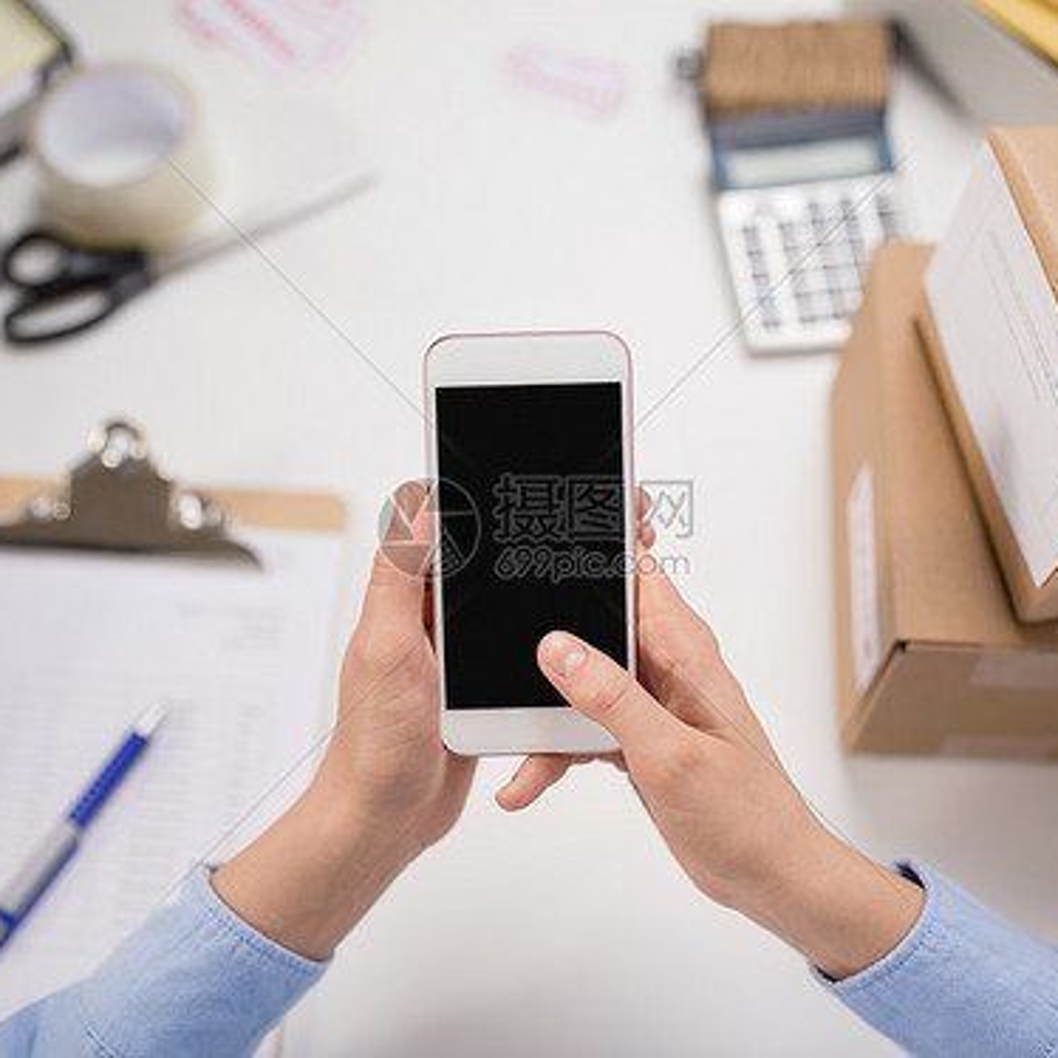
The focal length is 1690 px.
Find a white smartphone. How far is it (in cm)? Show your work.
Location: (527, 530)
Edge pixels: (516, 751), (538, 338)
Apparent span = sqrt((538 - 516)**2 + (751 - 338)**2) = 414 px
Actual span ~ 14.9 cm
Distance from the camera = focal length * actual span / apparent span = 1690 * 14.9 / 414 = 60.8 cm
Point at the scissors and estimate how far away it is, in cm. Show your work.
Location: (120, 272)
Edge pixels: (7, 312), (371, 182)
Apparent span = sqrt((371 - 7)**2 + (312 - 182)**2) = 387 px
Actual span ~ 20.3 cm
Distance from the camera = focal length * actual span / apparent span = 1690 * 20.3 / 387 = 88.6 cm
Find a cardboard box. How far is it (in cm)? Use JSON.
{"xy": [957, 589], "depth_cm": 70.2}
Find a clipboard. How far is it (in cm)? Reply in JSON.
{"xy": [125, 504], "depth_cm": 82.0}
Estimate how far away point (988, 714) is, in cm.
74.1
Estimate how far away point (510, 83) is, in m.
0.941
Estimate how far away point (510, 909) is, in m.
0.749
